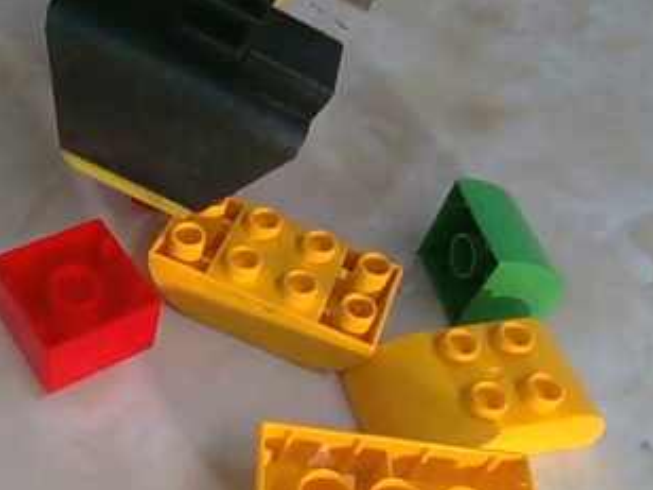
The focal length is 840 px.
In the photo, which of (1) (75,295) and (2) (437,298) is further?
(2) (437,298)

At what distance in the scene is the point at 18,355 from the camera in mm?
205

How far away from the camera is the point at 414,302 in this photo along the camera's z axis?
0.835ft

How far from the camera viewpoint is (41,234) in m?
0.233

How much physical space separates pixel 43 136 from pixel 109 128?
8.5 centimetres

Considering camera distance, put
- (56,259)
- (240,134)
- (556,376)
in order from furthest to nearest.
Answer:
(556,376), (56,259), (240,134)

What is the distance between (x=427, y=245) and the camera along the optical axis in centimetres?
26.4

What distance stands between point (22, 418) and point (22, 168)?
0.088 m

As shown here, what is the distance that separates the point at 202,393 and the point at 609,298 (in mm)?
137

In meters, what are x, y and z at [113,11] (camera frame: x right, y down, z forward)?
(-0.043, -0.047, 0.168)

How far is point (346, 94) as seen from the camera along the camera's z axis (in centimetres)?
31.3

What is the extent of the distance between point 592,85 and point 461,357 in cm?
18.2

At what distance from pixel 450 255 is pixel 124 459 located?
11.4 cm

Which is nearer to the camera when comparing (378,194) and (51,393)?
(51,393)

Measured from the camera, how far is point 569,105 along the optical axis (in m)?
0.343

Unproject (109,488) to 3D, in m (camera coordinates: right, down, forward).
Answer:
(-0.051, 0.057, 0.188)

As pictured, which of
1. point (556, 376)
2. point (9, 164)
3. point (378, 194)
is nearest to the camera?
point (556, 376)

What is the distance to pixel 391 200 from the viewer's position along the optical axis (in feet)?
0.924

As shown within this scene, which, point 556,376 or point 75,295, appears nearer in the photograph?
point 75,295

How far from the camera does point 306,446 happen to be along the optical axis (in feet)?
0.616

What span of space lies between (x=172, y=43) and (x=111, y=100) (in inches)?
0.74

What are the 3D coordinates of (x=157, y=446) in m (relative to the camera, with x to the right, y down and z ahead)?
(-0.041, 0.050, 0.199)

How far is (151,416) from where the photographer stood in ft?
0.670
